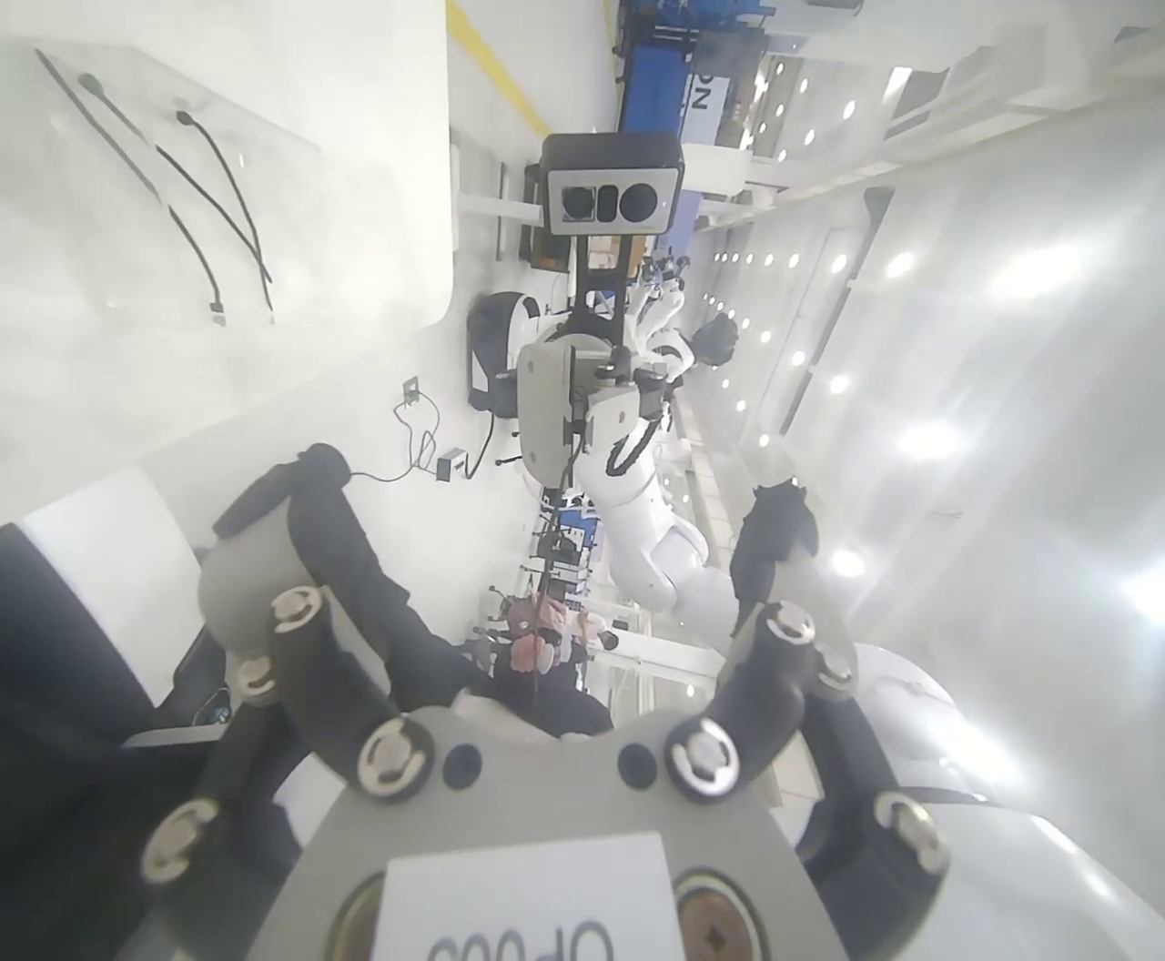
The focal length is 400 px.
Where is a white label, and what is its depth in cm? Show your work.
Position in the image: (596, 899)
Opposite edges: (383, 897), (673, 897)
Size in pixels = 673 - 383 = 290 px
Physical size ≈ 3.4 cm
Distance = focal length * physical size / size in pixels = 400 * 3.4 / 290 = 4.7 cm
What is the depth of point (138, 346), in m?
0.188
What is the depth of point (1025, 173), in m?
3.543
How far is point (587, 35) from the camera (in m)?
3.146
